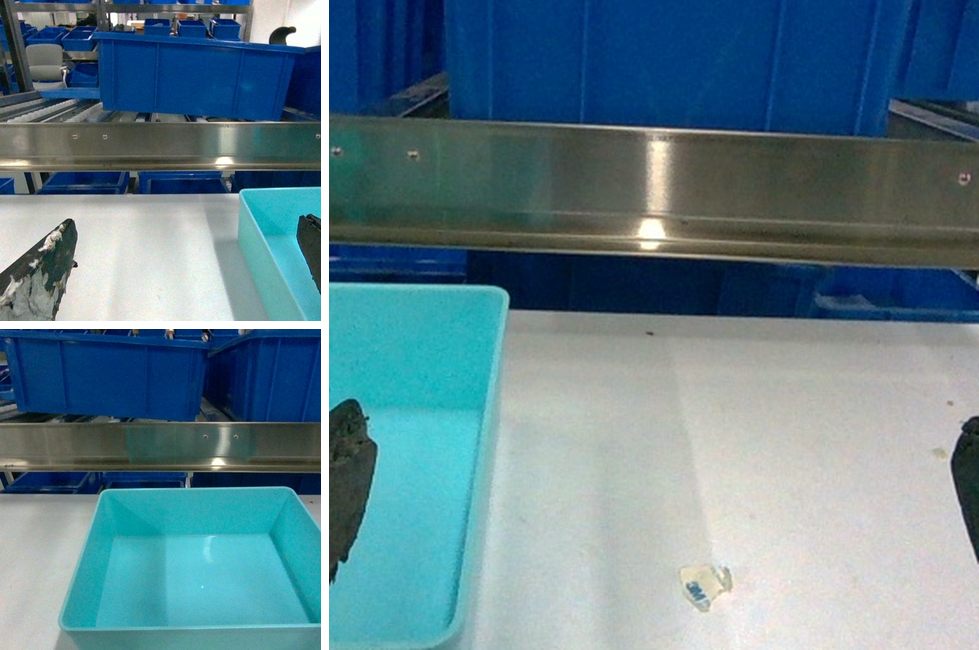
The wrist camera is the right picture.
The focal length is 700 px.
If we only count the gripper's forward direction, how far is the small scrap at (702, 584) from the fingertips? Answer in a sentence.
Counting only the direction the gripper points, the small scrap at (702, 584) is ahead of the jaw tips by 16.6 cm.
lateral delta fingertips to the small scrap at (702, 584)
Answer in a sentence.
The TCP must translate sideways to align with the small scrap at (702, 584), by 4.4 cm to the right.
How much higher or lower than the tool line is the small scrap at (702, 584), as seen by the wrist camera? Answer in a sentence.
From the hand camera's perspective, the small scrap at (702, 584) is offset from the gripper centerline by 27.1 cm down.
